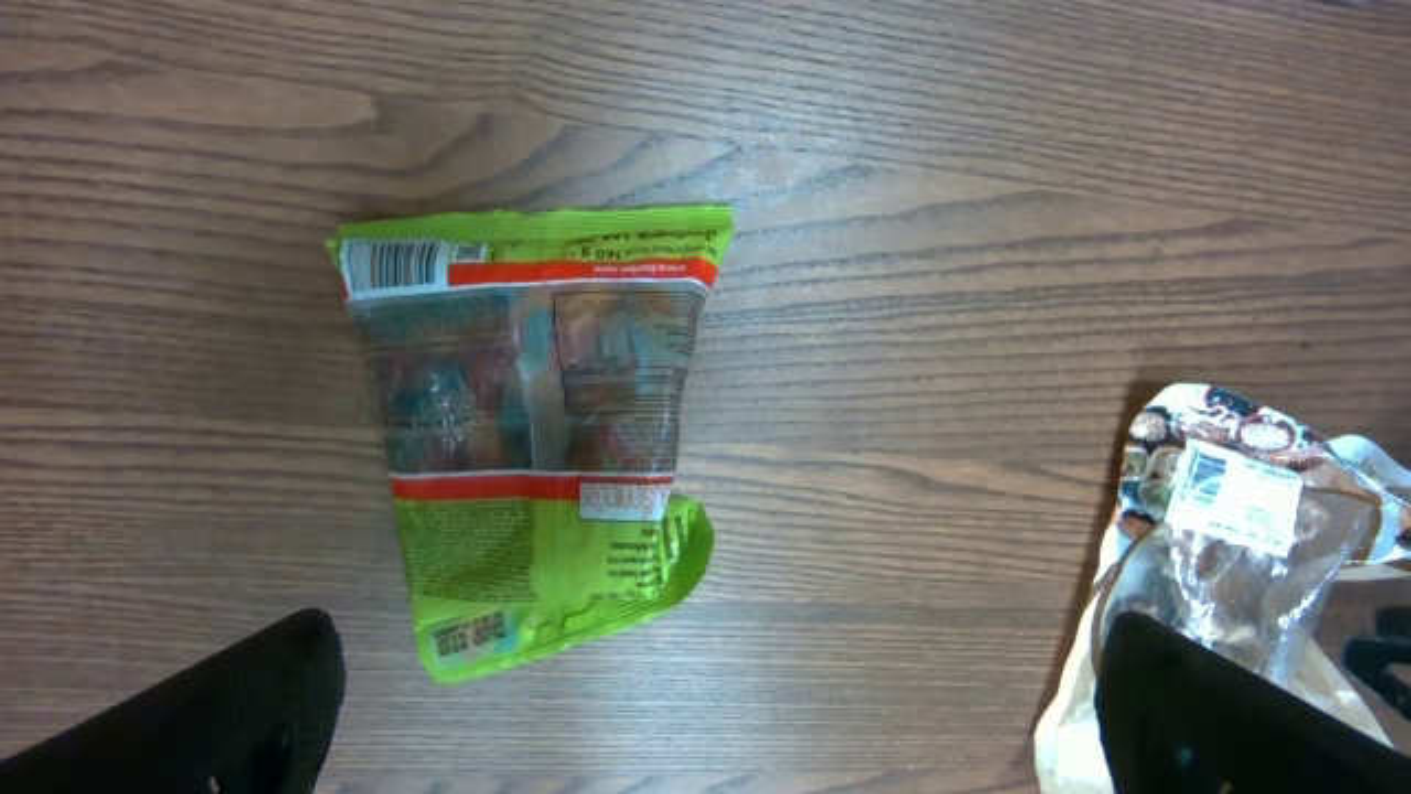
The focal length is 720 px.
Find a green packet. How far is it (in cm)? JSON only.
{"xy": [525, 309], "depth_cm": 24.5}
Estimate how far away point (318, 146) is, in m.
0.254
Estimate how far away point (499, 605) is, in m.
0.265
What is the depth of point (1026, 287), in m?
0.309
